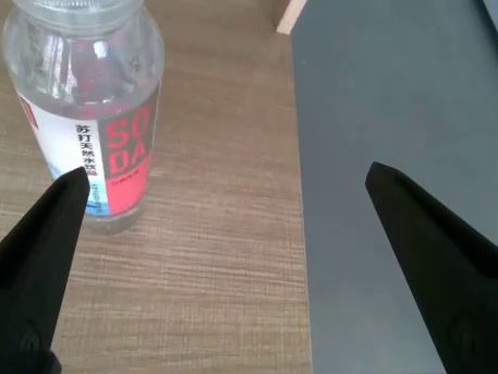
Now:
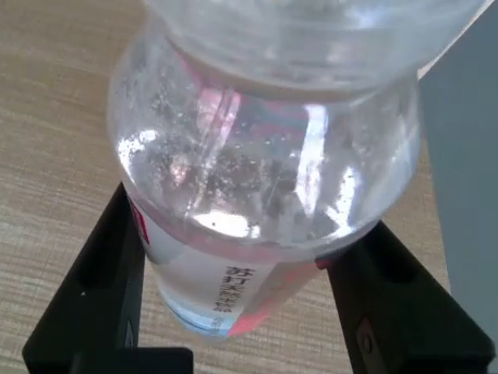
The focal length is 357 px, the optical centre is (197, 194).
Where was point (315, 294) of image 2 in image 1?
[196, 202]
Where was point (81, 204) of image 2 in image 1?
[3, 148]
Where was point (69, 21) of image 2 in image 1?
out of view
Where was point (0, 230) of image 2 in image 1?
out of view
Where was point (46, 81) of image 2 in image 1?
out of view
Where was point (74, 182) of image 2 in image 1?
out of view
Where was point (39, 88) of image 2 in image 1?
out of view
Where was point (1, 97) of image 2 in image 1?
out of view
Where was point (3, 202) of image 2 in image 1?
out of view
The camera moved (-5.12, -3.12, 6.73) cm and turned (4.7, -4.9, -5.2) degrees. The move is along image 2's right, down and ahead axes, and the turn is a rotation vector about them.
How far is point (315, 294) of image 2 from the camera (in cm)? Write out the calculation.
Match in image 1: (196, 202)
Lens distortion: small
Without the rotation = (196, 202) rotated by (-4.7, 4.9, 5.2) degrees = (225, 233)
Parallax in x = 225 - 315 = -90 px
Pixels from centre = 225 - 197 = 28 px
Depth = (focal length · move right - pixels from centre · move ahead) / parallax = (357 · (-5.12) - 28 · 6.73) / (-90) = (-1827.84 - 188.44) / (-90) = -2016.28 / (-90) = 22.4 cm
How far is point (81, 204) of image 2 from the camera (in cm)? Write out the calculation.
Match in image 1: (3, 148)
Lens distortion: small
Without the rotation = (3, 148) rotated by (-4.7, 4.9, 5.2) degrees = (46, 164)
Parallax in y = 164 - 204 = -40 px
Pixels from centre = 164 - 194 = -30 px
Depth = (focal length · move down - pixels from centre · move ahead) / parallax = (357 · (-3.12) - (-30) · 6.73) / (-40) = (-1113.84 - (-201.9)) / (-40) = -911.94 / (-40) = 22.8 cm
